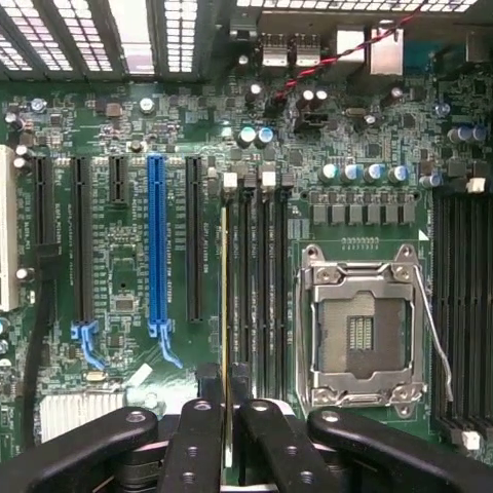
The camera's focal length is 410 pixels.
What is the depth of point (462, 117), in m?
0.24
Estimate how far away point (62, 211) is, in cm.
22.2
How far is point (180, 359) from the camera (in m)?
0.23
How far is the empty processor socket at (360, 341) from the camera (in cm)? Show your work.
Physical span ≈ 8.3 cm
Edges: (360, 262), (360, 406)
Span in pixels = 406 − 262 = 144 px
Distance from the camera = focal length × physical span / span in pixels = 410 × 8.3 / 144 = 23.6 cm
